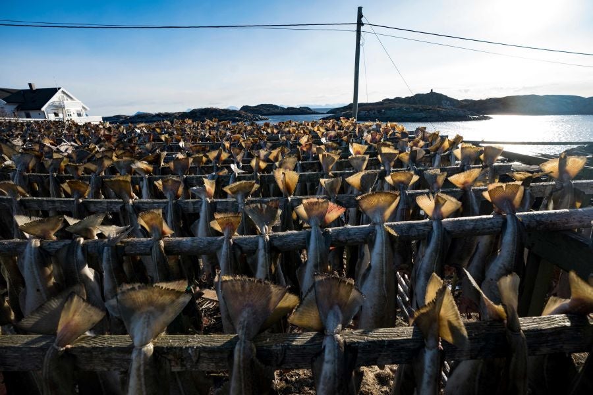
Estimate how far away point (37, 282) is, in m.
1.550
